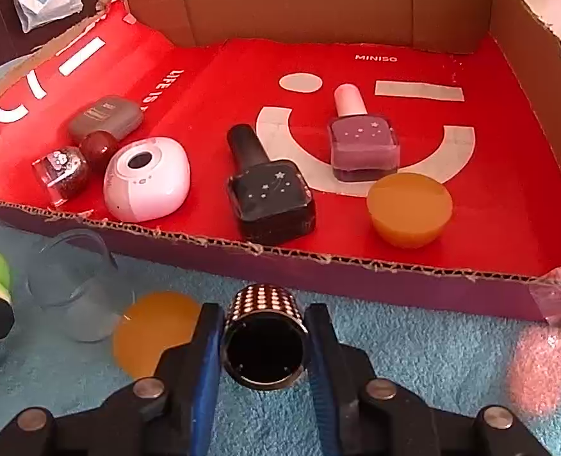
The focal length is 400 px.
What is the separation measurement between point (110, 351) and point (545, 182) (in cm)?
20.6

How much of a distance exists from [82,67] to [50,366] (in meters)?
0.262

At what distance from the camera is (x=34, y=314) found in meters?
0.162

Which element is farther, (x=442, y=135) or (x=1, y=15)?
(x=1, y=15)

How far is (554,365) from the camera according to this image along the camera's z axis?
0.384 ft

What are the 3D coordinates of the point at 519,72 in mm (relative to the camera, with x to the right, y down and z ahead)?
(152, -96, 200)

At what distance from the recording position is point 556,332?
4.96 inches

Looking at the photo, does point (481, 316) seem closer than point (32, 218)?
Yes

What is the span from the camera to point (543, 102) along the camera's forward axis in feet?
0.535

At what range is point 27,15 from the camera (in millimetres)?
731

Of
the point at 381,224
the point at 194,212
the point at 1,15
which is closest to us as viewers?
the point at 381,224

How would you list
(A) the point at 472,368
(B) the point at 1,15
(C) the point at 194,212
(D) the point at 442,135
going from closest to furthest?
(A) the point at 472,368, (C) the point at 194,212, (D) the point at 442,135, (B) the point at 1,15

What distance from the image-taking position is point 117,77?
305mm

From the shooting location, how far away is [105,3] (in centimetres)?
30.8

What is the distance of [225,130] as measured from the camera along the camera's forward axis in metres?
0.237

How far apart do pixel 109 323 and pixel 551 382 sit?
17.9 cm

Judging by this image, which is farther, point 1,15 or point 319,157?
point 1,15

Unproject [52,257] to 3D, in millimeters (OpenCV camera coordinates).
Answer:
(-97, 13, 148)

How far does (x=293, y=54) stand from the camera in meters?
0.315

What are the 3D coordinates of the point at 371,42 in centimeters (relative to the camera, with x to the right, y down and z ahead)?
(8.1, -16.1, 30.9)

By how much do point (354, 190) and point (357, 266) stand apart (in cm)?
8.3

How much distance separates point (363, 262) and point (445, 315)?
0.055m

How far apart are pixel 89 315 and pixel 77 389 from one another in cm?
3.2
